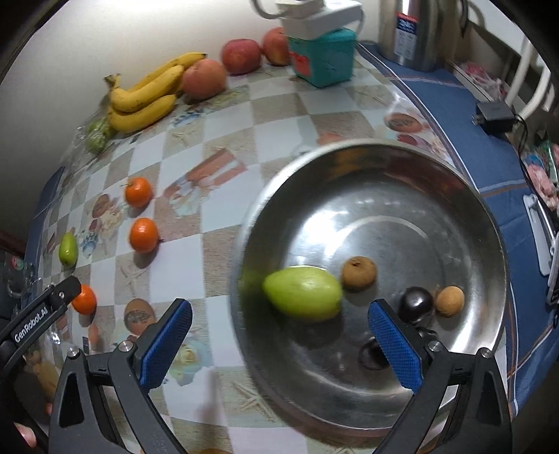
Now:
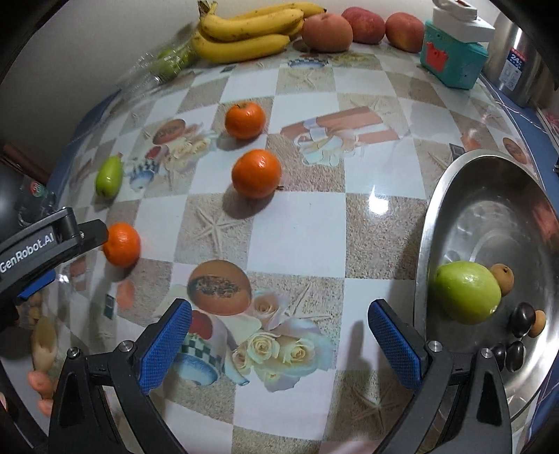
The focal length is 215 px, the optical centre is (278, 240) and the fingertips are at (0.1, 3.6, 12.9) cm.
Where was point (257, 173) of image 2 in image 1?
[140, 237]
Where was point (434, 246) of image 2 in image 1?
[251, 262]
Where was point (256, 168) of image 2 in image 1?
[139, 233]
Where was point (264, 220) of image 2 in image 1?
[156, 266]
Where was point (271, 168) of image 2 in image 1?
[148, 231]
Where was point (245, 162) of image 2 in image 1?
[133, 230]
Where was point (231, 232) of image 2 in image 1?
[140, 278]
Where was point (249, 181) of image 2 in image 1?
[136, 244]
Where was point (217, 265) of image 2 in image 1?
[136, 302]
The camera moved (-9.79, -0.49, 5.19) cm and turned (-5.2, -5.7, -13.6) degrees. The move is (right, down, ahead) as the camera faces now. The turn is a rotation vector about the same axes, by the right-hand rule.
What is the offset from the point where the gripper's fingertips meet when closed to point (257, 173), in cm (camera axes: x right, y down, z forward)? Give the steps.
Match in image 1: (140, 237)
Lens distortion: too large to triangulate
Depth by eye: about 13.5 cm
Right of the camera = (x - centre x) * depth / focal length = (257 - 278) * 13.5 / 215 = -1.3 cm
Down from the camera = (y - centre y) * depth / focal length = (173 - 240) * 13.5 / 215 = -4.2 cm
Offset = (right, down, depth) - fingertips = (-1.3, -4.2, 13.5) - (0.1, 3.6, 12.9) = (-1.4, -7.8, 0.6) cm
If I closed now, would that point be between the fingertips? no
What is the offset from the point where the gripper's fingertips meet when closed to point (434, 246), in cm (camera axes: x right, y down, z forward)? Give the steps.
Match in image 1: (251, 262)
Lens distortion: too large to triangulate
Depth by eye: about 11.1 cm
Right of the camera: about 10.0 cm
Down from the camera: about 0.4 cm
Offset = (right, down, depth) - fingertips = (10.0, 0.4, 11.1) - (0.1, 3.6, 12.9) = (9.9, -3.2, -1.8) cm
If I closed now, would that point be between the fingertips? no
